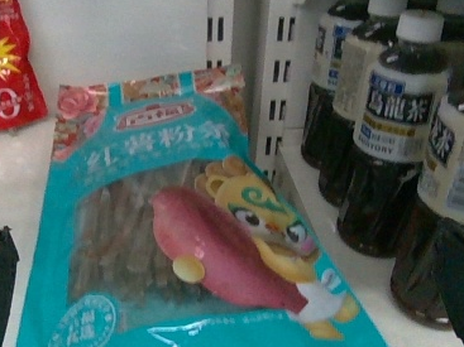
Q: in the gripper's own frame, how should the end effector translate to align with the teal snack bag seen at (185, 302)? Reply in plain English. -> Adjust 0 in left and 6 in down.
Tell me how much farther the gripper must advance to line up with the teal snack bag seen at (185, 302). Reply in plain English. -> It's 5 in.
